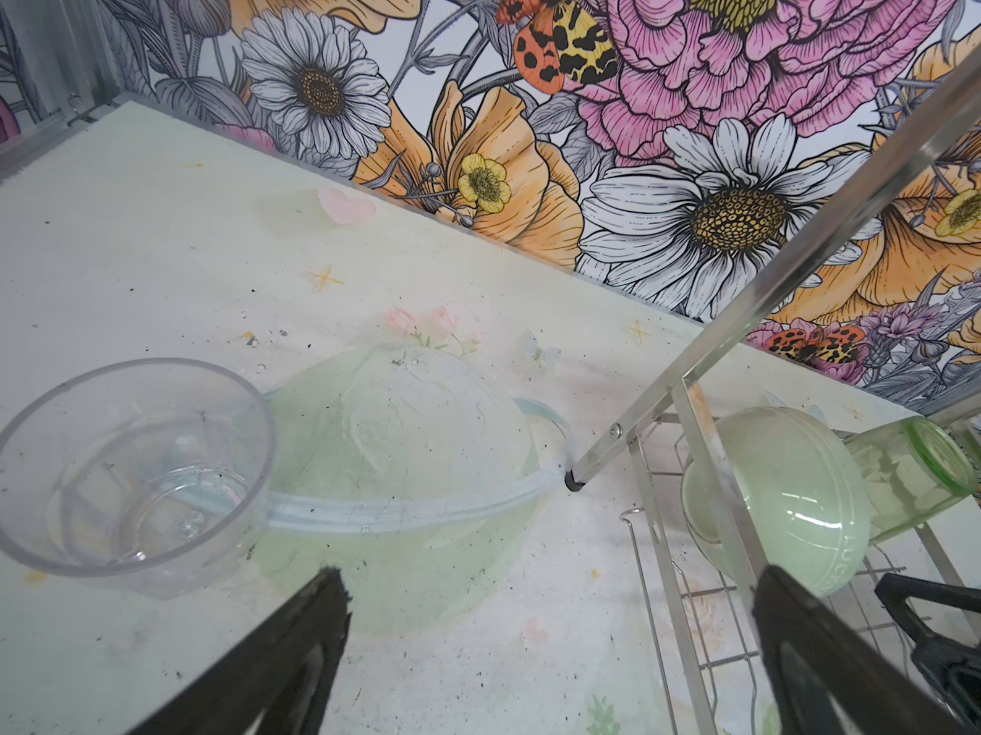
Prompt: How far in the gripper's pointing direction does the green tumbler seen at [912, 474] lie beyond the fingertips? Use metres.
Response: 0.189

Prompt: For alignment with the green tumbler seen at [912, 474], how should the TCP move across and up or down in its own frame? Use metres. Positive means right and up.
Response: 0.285, -0.136

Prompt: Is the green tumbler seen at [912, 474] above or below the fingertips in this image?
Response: above

